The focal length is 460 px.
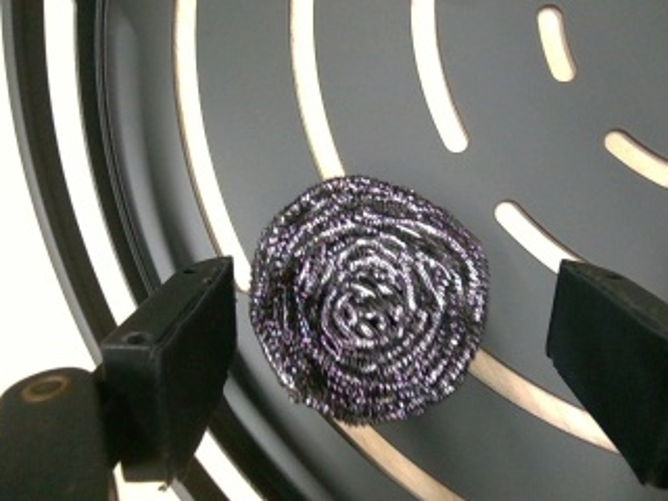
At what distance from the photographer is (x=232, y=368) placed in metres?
0.147

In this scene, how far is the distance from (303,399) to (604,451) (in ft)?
0.309

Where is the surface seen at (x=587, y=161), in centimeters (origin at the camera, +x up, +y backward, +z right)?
(2.8, -13.9, 8.0)

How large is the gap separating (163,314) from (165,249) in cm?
8.1

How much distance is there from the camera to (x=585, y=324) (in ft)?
0.279

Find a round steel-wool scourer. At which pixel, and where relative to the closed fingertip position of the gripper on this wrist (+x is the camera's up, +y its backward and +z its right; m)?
(372, 299), offset (-0.005, 0.006, -0.003)

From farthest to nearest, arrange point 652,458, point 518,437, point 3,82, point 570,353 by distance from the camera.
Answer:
1. point 3,82
2. point 518,437
3. point 570,353
4. point 652,458

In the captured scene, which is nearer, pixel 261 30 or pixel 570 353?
pixel 570 353

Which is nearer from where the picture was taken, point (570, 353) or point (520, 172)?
point (570, 353)

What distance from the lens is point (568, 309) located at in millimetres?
91

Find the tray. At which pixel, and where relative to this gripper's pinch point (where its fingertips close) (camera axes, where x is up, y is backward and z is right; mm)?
[637, 63], offset (66, -27, 84)

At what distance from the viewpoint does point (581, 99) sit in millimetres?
141

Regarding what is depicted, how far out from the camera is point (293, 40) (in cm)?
15.1

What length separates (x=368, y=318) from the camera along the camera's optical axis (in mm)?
106

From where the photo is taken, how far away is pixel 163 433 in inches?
2.63

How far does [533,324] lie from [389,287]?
2.38 inches

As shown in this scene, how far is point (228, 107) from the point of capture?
0.152 meters

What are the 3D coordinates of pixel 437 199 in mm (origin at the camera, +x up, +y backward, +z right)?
(16, -143, 33)

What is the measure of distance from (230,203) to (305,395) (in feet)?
0.226
